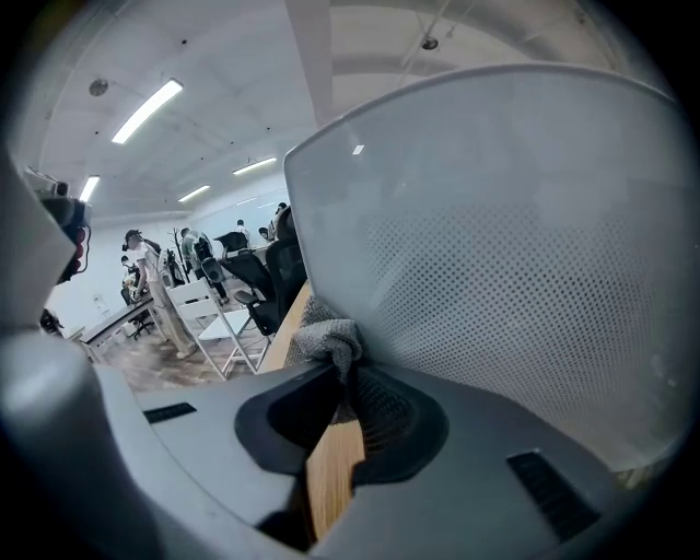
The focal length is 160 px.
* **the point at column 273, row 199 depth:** 4.81 m.
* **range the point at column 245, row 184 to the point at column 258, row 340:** 5.35 m.
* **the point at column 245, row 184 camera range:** 4.50 m.
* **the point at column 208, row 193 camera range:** 4.46 m.
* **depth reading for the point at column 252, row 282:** 1.47 m.
